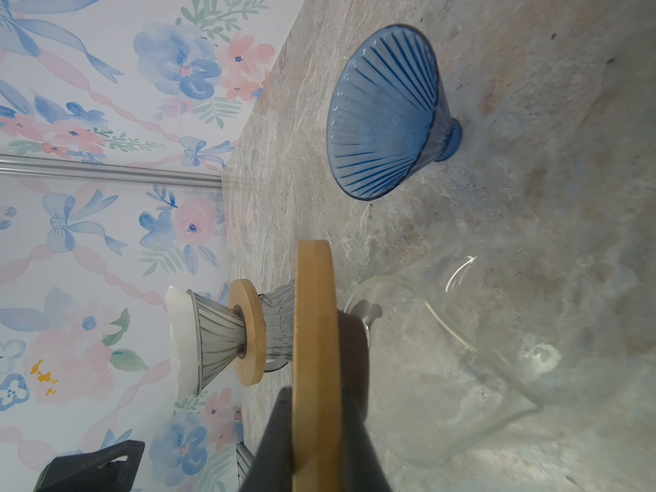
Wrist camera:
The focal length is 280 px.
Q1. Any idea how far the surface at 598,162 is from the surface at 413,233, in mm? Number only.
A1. 121

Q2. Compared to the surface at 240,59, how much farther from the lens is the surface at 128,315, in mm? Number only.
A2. 204

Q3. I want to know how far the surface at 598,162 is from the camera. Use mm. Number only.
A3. 152

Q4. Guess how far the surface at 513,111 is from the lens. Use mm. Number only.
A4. 183

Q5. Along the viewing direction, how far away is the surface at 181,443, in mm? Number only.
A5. 689

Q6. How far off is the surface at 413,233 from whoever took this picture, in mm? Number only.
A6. 249

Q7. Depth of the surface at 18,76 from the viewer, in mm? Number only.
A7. 433

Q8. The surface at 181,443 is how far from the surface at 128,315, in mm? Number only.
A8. 335

